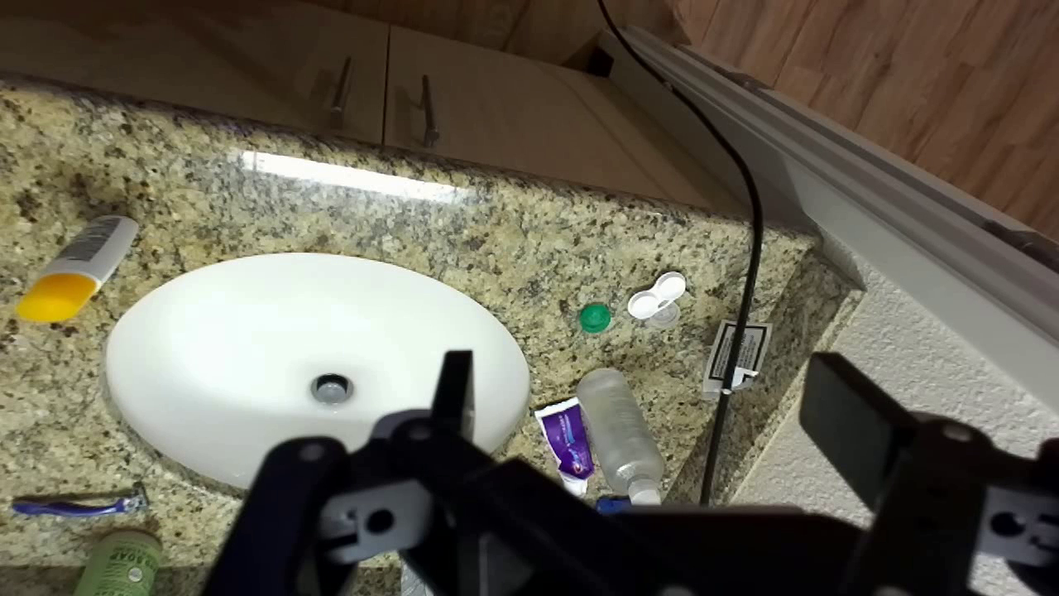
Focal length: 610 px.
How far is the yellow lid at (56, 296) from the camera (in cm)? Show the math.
Actual size ≈ 3.2 cm
Edge pixels: (38, 280), (75, 314)
Apparent size = √((75 − 38)² + (314 − 280)²) = 50 px
Distance = focal length × actual size / apparent size = 610 × 3.2 / 50 = 39.0 cm
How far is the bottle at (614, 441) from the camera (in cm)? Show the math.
Actual size ≈ 5.5 cm
Edge pixels: (594, 451), (647, 428)
Apparent size = √((647 − 594)² + (451 − 428)²) = 58 px
Distance = focal length × actual size / apparent size = 610 × 5.5 / 58 = 57.8 cm
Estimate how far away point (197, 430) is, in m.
0.618
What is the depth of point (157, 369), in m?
0.573
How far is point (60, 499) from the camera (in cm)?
62.7
